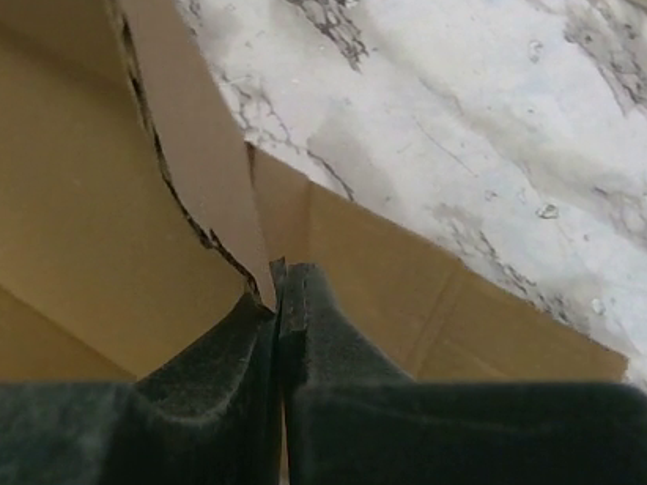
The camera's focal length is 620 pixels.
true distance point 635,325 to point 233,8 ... 21.9 cm
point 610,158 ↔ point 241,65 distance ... 16.6 cm
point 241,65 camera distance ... 27.3 cm
